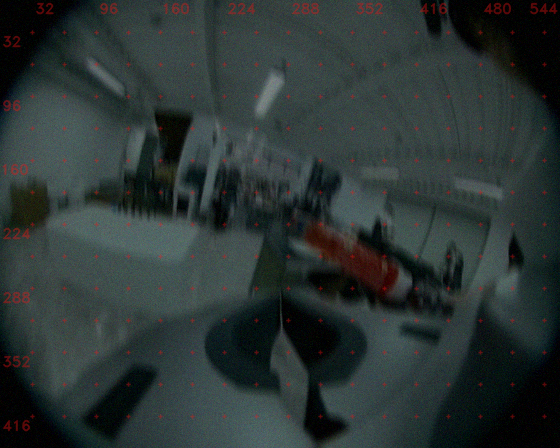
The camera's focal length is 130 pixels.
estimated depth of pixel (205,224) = 297cm
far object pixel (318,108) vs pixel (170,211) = pixel (170,211)
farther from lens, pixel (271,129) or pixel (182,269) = pixel (271,129)
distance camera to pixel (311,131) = 272cm
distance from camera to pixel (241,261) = 200cm
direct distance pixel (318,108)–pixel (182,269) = 285cm
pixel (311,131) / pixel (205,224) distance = 339cm
